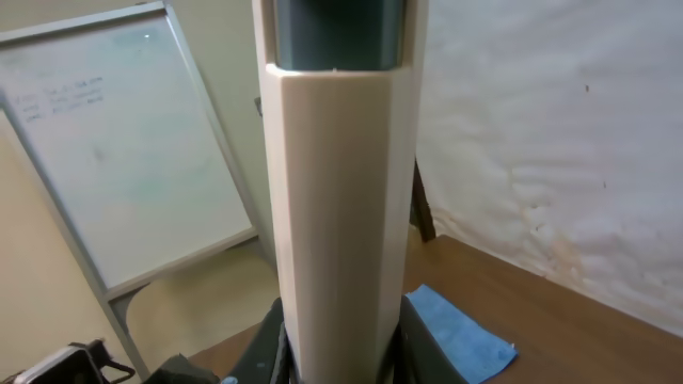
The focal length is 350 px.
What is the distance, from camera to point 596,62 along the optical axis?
477 mm

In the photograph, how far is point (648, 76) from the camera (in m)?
0.427

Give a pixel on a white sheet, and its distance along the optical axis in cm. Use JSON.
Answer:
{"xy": [576, 117], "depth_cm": 53.1}

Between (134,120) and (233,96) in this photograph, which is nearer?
(134,120)

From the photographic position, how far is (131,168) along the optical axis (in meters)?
1.357

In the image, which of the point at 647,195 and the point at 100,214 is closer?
the point at 647,195

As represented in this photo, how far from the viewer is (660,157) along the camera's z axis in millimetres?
445

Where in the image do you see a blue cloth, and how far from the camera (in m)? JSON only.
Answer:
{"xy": [459, 331], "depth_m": 0.649}

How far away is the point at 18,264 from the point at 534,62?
5.755 ft

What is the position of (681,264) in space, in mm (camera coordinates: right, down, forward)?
(457, 93, 465)

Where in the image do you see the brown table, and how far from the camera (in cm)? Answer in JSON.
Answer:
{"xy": [555, 309], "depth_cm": 62.2}

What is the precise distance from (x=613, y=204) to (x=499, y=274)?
1.001 feet

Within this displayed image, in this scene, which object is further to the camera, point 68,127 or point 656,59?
point 68,127

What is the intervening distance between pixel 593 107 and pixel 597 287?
1.037 feet

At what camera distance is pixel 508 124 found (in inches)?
26.11

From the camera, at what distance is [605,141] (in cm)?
50.2

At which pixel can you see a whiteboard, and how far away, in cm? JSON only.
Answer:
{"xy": [117, 139], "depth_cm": 133.2}

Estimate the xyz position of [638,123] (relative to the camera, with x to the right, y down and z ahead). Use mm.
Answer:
(392, -94, 454)

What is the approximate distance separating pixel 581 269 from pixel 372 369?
27.67 inches

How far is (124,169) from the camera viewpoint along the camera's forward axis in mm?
1350

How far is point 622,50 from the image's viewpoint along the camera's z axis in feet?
1.452
